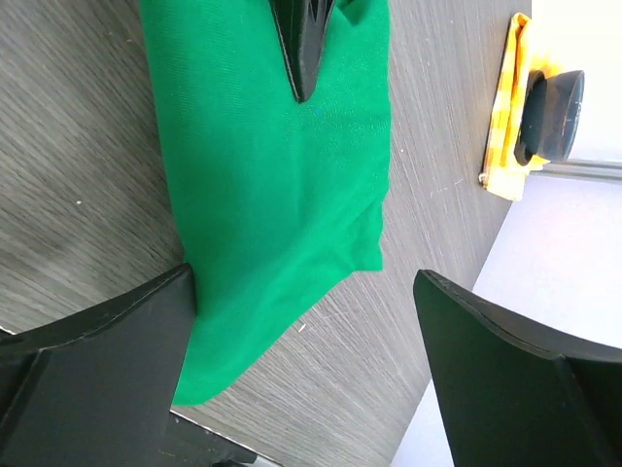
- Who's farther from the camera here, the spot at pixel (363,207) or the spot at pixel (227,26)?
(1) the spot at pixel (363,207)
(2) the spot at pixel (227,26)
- 1
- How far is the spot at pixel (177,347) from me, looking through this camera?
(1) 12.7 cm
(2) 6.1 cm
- 1
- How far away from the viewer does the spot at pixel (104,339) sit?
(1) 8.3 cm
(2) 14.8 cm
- 1
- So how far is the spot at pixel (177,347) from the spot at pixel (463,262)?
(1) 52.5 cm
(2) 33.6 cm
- 1
